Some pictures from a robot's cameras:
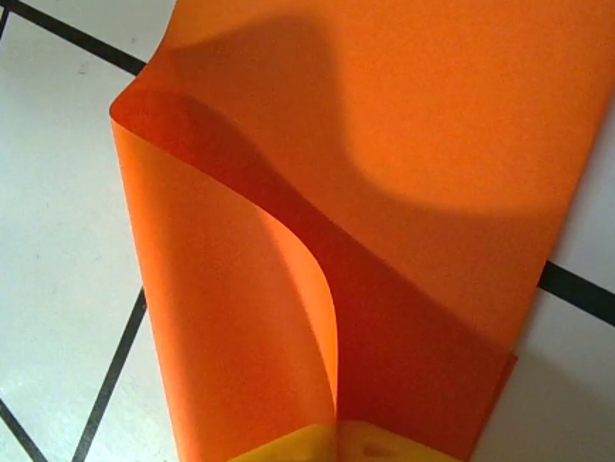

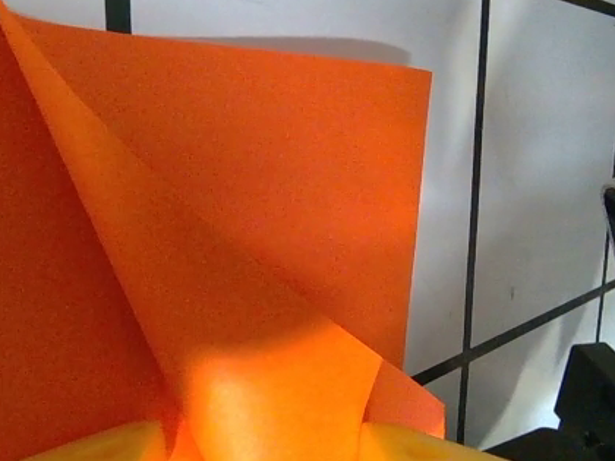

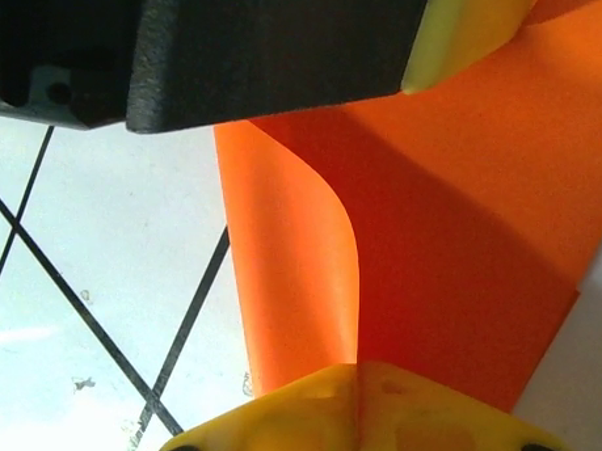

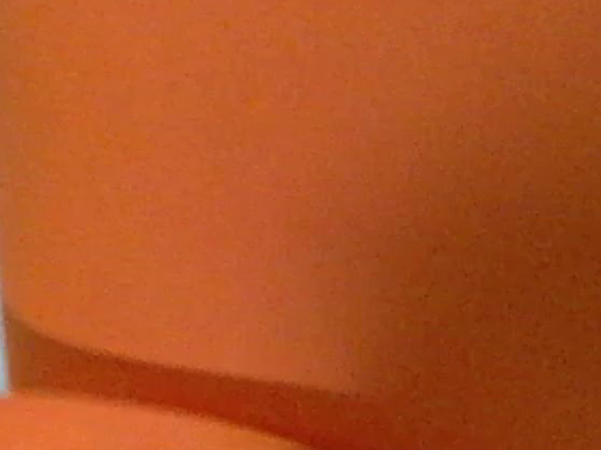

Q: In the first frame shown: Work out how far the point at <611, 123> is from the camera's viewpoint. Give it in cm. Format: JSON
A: {"answer_cm": 7.7}
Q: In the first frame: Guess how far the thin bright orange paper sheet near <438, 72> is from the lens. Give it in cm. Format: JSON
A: {"answer_cm": 8.9}
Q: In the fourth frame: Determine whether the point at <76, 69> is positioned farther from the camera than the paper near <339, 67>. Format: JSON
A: {"answer": true}
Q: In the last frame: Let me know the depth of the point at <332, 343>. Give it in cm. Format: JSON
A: {"answer_cm": 9.5}
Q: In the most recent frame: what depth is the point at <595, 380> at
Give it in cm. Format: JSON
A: {"answer_cm": 7.8}
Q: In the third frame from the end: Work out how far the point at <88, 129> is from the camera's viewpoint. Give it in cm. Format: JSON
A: {"answer_cm": 7.3}
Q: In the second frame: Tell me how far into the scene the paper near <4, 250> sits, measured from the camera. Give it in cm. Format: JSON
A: {"answer_cm": 7.1}
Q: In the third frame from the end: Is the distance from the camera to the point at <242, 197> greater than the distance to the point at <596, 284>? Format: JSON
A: {"answer": false}
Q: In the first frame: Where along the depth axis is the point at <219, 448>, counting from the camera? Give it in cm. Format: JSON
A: {"answer_cm": 10.5}
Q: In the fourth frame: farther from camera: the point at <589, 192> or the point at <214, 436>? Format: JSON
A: {"answer": "point at <214, 436>"}
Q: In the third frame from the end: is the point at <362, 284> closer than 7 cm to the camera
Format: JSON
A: {"answer": false}
